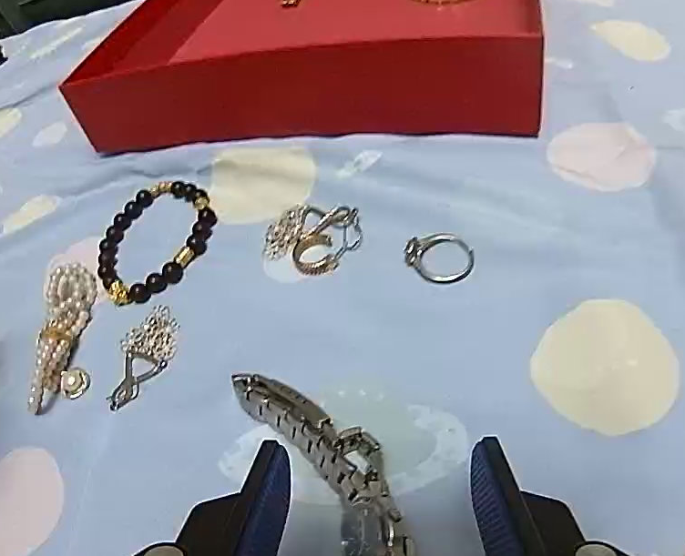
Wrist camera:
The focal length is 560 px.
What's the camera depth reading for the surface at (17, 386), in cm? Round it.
20
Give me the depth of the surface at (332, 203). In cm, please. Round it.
23
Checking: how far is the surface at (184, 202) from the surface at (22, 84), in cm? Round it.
30
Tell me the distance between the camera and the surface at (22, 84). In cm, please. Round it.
41
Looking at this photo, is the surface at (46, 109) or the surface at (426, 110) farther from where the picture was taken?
surface at (46, 109)
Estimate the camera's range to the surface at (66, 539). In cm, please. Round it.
16
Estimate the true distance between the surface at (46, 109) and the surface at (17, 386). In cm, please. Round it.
25
